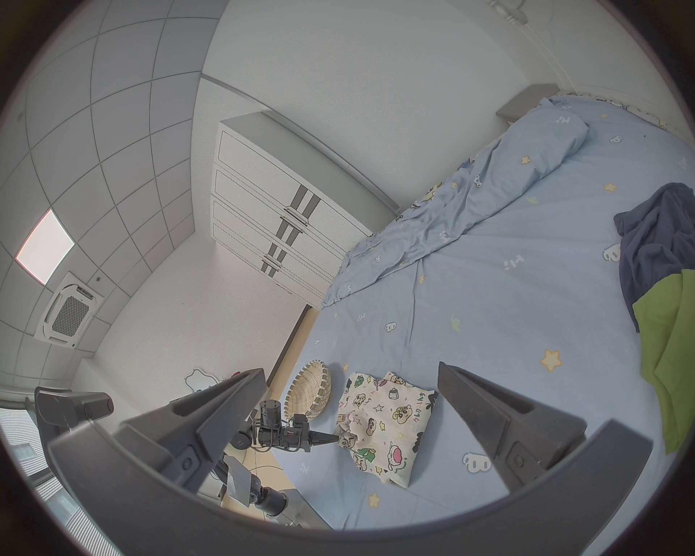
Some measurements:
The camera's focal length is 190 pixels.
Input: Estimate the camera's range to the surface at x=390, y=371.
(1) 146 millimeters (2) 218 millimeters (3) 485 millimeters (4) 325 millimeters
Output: (3) 485 millimeters
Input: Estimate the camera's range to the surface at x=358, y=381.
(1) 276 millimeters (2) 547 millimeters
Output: (2) 547 millimeters
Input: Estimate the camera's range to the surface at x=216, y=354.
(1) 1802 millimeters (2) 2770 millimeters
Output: (2) 2770 millimeters
